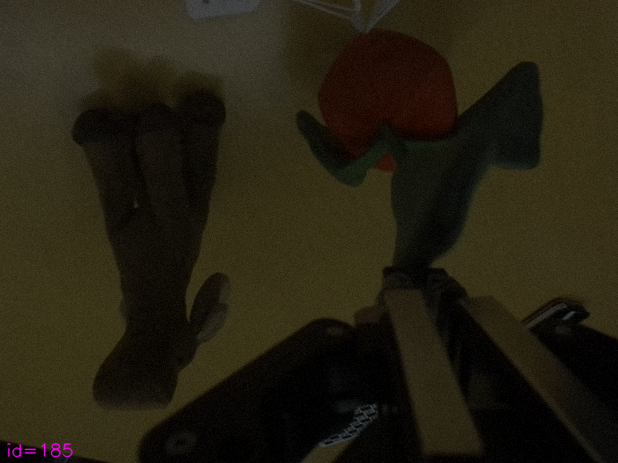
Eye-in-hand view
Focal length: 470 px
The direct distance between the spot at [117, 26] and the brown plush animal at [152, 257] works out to 5.8 inches.
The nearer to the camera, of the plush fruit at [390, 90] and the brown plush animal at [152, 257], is the plush fruit.
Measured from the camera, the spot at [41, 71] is 12.4 inches away.
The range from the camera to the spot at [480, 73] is 14.1 inches.
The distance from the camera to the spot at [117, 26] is 11.8 inches.
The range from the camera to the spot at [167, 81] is 13.1 inches.
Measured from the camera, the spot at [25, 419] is 27.1 inches away.
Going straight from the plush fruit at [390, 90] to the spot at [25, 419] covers 28.6 inches.
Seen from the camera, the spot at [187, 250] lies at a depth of 12.9 inches.
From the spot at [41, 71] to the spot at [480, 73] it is 12.1 inches.
